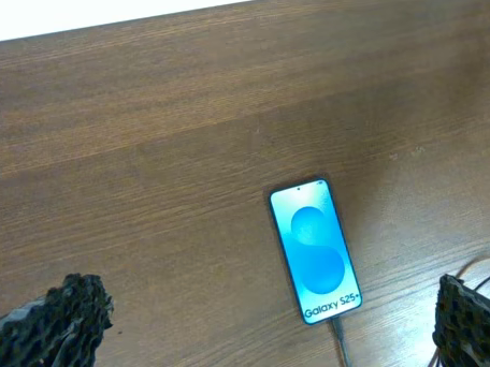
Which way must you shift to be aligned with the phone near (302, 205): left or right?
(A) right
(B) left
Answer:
A
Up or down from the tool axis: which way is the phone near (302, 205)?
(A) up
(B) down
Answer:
B
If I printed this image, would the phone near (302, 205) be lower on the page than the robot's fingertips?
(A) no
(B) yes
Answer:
A
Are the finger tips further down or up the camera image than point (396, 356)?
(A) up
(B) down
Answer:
A
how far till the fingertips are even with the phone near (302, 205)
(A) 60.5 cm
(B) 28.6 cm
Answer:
B
